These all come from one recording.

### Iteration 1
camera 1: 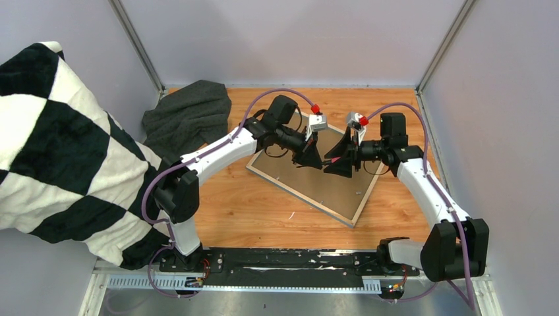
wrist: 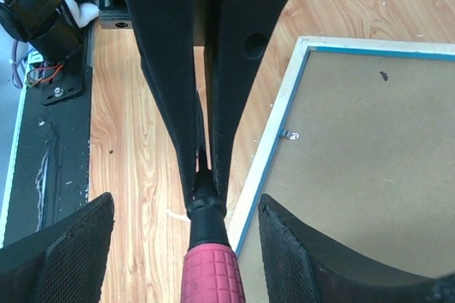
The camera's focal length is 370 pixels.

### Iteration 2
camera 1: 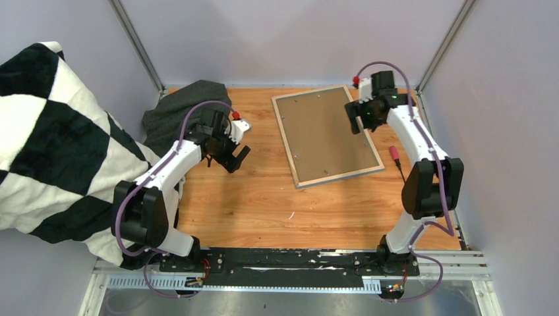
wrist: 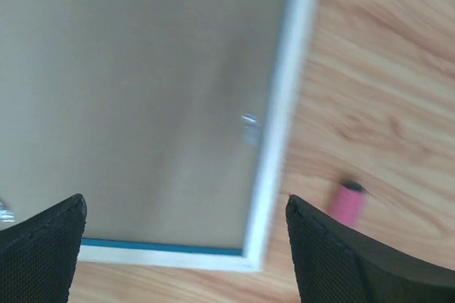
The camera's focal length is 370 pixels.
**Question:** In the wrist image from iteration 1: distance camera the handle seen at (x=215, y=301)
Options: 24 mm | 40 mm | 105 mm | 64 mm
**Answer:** 105 mm

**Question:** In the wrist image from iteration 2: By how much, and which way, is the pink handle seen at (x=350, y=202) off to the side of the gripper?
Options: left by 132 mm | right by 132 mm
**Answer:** right by 132 mm

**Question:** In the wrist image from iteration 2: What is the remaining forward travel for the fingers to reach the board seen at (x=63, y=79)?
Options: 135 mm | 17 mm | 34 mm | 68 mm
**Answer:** 135 mm

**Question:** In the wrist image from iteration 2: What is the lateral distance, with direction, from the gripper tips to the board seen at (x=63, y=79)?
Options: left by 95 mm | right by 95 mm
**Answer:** left by 95 mm

